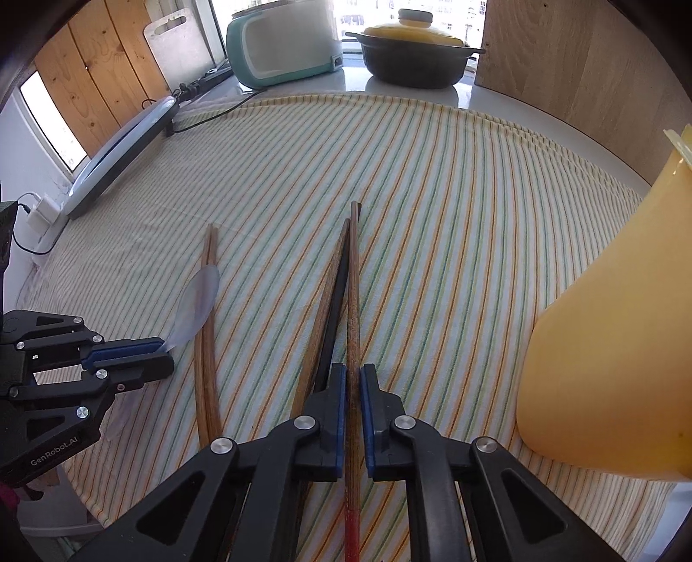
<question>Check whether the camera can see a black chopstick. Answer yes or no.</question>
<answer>yes</answer>
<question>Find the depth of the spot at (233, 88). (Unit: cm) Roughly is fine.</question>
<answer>32 centimetres</answer>
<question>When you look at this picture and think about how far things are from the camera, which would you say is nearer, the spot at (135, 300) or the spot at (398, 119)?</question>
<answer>the spot at (135, 300)</answer>
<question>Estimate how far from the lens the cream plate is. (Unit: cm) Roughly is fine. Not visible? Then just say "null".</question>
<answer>null</answer>
